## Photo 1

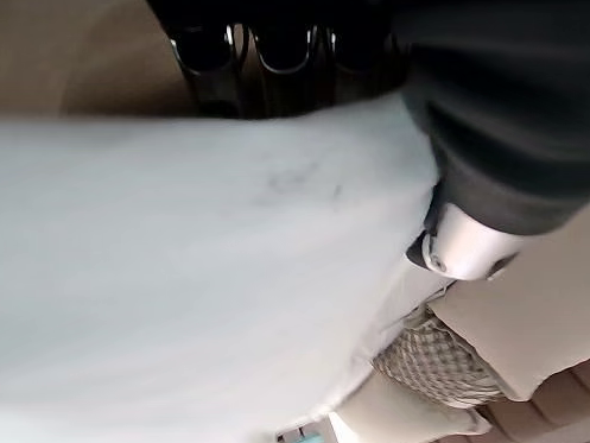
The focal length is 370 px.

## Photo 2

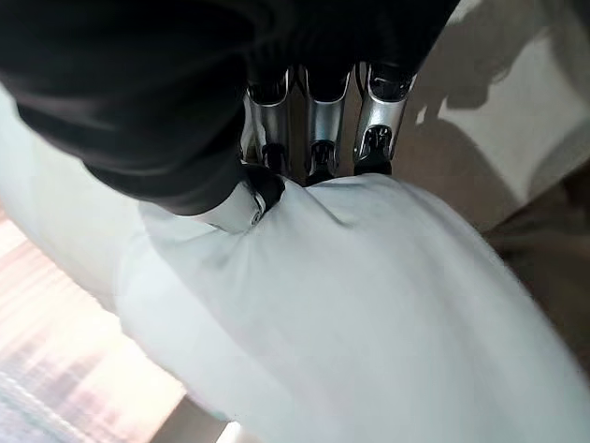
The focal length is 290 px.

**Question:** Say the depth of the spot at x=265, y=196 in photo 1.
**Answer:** about 102 millimeters

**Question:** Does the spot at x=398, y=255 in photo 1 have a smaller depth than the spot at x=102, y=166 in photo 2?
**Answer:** no

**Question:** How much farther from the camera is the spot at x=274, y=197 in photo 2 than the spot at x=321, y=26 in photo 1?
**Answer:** 22 millimeters

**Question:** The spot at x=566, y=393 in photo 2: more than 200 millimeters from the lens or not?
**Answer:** no

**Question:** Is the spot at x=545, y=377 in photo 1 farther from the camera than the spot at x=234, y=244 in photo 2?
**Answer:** yes

